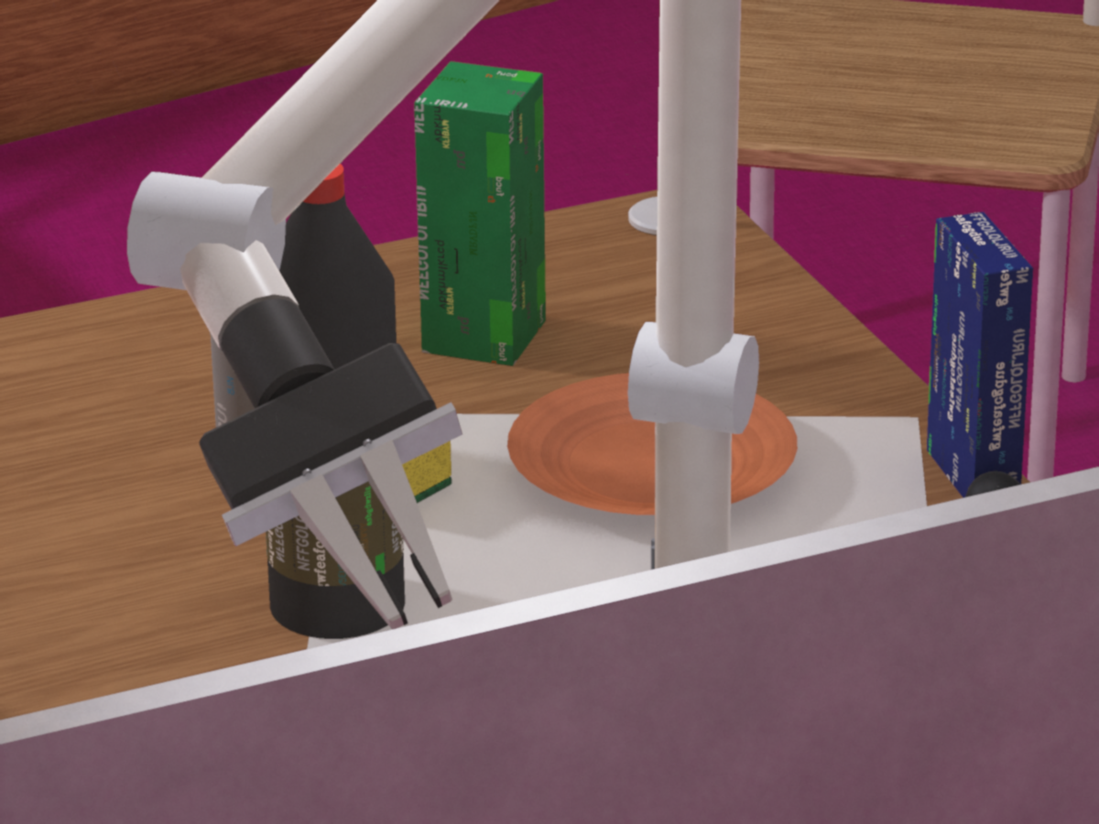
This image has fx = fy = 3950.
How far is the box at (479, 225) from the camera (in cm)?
285.2
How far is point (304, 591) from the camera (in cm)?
251.3
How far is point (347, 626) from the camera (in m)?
2.522
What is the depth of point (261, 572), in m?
2.599
